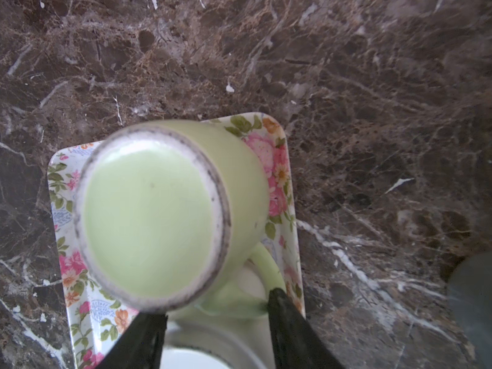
What's the left-right separation from the fingertips to the floral tray at column 100, row 318 in centimeters? Round it.
=> Measured left/right from the fingertips, the floral tray at column 100, row 318 sits 12 cm to the left.
How close are the fingertips to the pale green mug at column 172, row 201, distance-wise in centimeters? Round it.
=> The straight-line distance between the gripper tips and the pale green mug at column 172, row 201 is 6 cm.
How far does the hand need to go straight ahead to be even with the floral tray at column 100, row 318 in centimeters? Round it.
=> The approach depth from the fingertips to the floral tray at column 100, row 318 is about 7 cm.
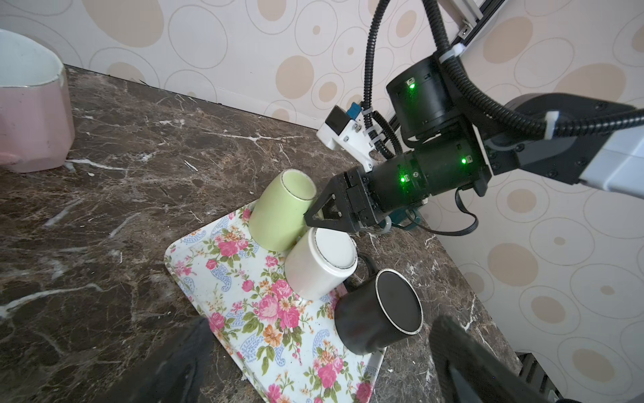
What's the left-right separation from the fingertips to the black mug at column 379, row 312 in centimeters? Round it.
=> Measured left/right from the fingertips, the black mug at column 379, row 312 sits 8 cm to the right.
How close are the fingertips to the green mug at column 276, row 224, distance-wise in centimeters? Round it.
=> The straight-line distance between the gripper tips and the green mug at column 276, row 224 is 23 cm.
How far does the hand need to go straight ahead to be even with the black mug at column 379, row 312 in centimeters? Round it.
=> The approach depth from the fingertips to the black mug at column 379, row 312 is about 13 cm.
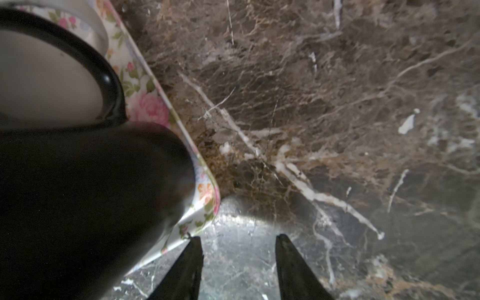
What's the left-right separation from the fingertips to the floral tray at column 149, row 105 in centimeters? Round it.
=> Measured left/right from the fingertips, the floral tray at column 149, row 105 sits 7 cm to the left.
How far does the hand need to go straight ahead to be even with the floral tray at column 149, row 105 in centimeters? Round it.
=> The approach depth from the fingertips to the floral tray at column 149, row 105 is about 7 cm.
